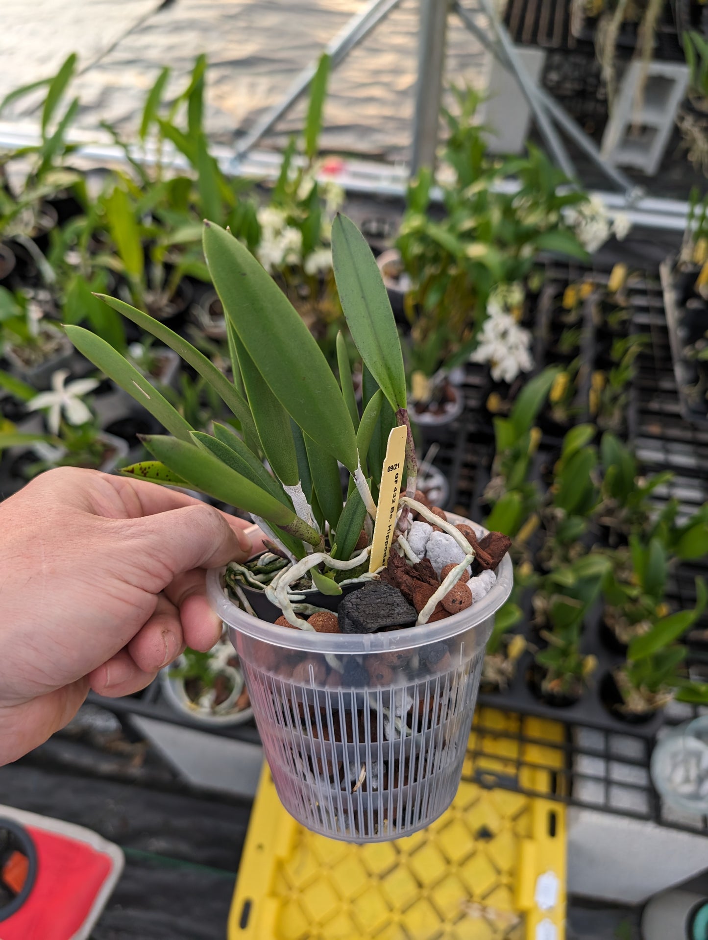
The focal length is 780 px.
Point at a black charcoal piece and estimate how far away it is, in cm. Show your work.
Position in the image: (374, 609)
Opposite edges: (336, 613), (414, 607)
Size in the image = √((414 − 336)² + (613 − 607)²) = 78 px
Physical size ≈ 3.4 cm
Distance from the camera = focal length × physical size ÷ size in the image = 780 × 3.4 ÷ 78 = 34.0 cm
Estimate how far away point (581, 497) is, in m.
0.694
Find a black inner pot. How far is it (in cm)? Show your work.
Position in the image: (309, 598)
Opposite edges: (251, 605), (363, 586)
Size in the image = √((363 − 251)² + (605 − 586)²) = 114 px
Physical size ≈ 5.5 cm
Distance from the camera = focal length × physical size ÷ size in the image = 780 × 5.5 ÷ 114 = 37.6 cm
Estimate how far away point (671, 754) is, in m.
0.661
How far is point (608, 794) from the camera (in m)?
0.659
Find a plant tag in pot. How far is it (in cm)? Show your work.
Position in the image: (387, 498)
Opposite edges: (376, 569), (402, 425)
Size in the image = √((402 − 376)² + (569 − 425)²) = 146 px
Physical size ≈ 6.1 cm
Distance from the camera = focal length × physical size ÷ size in the image = 780 × 6.1 ÷ 146 = 32.6 cm
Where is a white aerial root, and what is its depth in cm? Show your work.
Position in the image: (298, 573)
Opposite edges: (276, 603), (368, 545)
Size in the image = √((368 − 276)² + (603 − 545)²) = 109 px
Physical size ≈ 4.8 cm
Distance from the camera = focal length × physical size ÷ size in the image = 780 × 4.8 ÷ 109 = 34.3 cm
